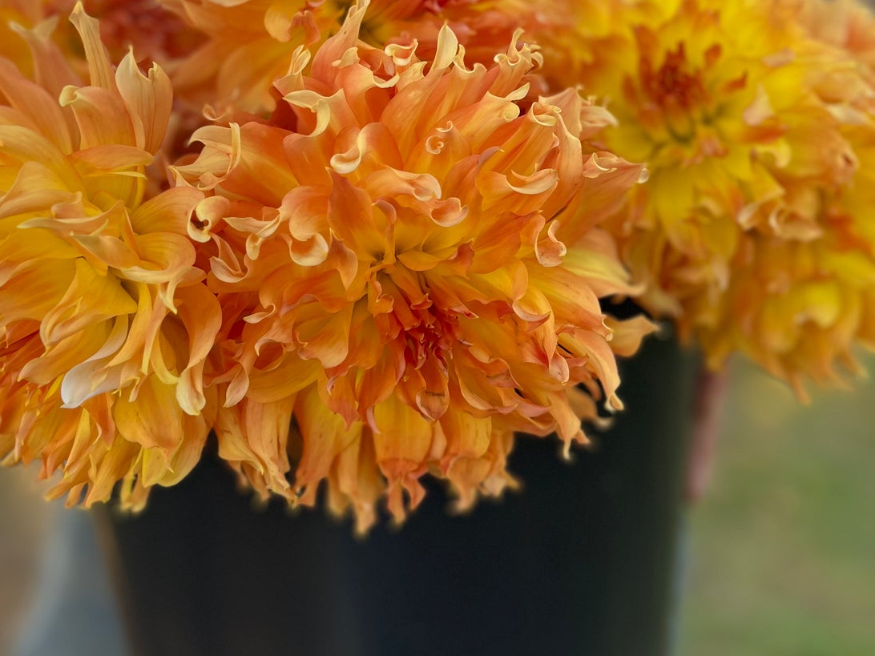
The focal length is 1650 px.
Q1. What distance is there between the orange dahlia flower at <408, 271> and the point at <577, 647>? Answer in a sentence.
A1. The point at <577, 647> lies at a distance from the orange dahlia flower at <408, 271> of about 27.0 centimetres.

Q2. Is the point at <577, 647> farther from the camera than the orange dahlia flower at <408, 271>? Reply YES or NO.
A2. YES

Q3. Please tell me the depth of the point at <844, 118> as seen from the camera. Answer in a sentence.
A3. Along the camera's viewing axis, the point at <844, 118> is 72.7 centimetres out.

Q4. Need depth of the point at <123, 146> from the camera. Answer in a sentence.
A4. The depth of the point at <123, 146> is 67.1 centimetres.

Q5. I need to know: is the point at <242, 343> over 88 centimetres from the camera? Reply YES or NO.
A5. NO

